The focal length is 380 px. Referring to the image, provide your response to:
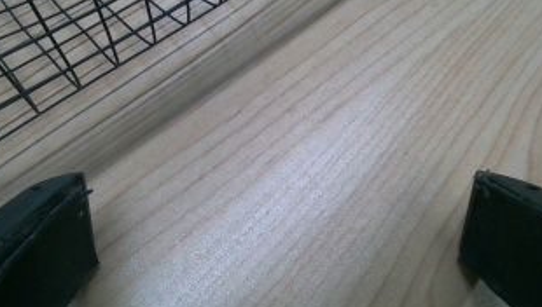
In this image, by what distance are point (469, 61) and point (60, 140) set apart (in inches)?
5.12

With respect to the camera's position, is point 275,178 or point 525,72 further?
point 525,72

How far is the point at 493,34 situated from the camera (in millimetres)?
136

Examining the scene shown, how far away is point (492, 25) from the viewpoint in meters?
0.14

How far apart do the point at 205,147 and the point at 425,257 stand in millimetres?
65

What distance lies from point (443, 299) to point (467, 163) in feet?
0.13

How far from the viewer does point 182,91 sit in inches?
4.58

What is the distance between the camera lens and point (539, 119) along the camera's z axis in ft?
0.40

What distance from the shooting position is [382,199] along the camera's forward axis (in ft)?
0.34

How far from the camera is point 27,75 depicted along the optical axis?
0.382ft

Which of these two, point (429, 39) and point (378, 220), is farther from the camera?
point (429, 39)

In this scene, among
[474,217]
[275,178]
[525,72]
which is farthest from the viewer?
[525,72]

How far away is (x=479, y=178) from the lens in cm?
8.2

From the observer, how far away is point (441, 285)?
9.5 centimetres

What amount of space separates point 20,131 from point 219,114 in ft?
0.20

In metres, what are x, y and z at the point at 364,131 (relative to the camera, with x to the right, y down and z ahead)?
(0.027, -0.006, 0.114)

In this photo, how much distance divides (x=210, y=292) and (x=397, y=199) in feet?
0.18

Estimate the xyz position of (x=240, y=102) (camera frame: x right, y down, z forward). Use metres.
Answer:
(-0.010, -0.016, 0.116)

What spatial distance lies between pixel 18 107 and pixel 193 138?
0.06 m

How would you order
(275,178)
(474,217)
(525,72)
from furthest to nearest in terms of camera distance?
(525,72) → (275,178) → (474,217)

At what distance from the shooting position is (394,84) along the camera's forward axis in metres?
0.12

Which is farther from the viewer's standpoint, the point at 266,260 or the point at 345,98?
the point at 345,98

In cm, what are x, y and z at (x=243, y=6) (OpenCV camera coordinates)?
(-1.0, -5.2, 13.4)
